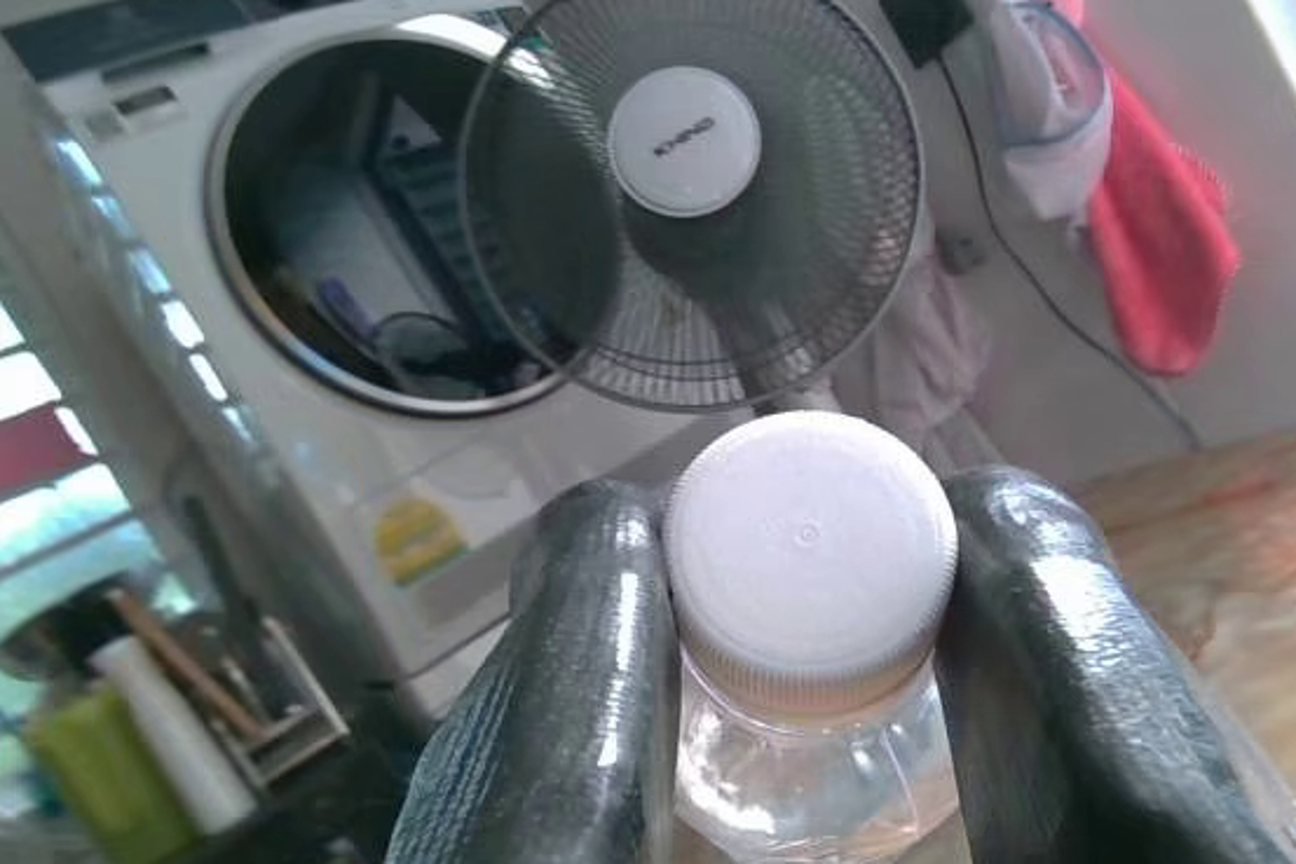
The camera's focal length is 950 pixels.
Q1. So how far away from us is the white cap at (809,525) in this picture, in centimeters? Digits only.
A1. 9

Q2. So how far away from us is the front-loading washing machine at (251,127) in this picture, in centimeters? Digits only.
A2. 95

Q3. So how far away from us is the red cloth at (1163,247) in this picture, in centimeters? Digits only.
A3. 90

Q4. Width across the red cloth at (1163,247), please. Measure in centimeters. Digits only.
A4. 12

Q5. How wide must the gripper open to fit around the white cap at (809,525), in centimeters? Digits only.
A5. 3

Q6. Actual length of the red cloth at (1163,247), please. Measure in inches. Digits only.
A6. 11

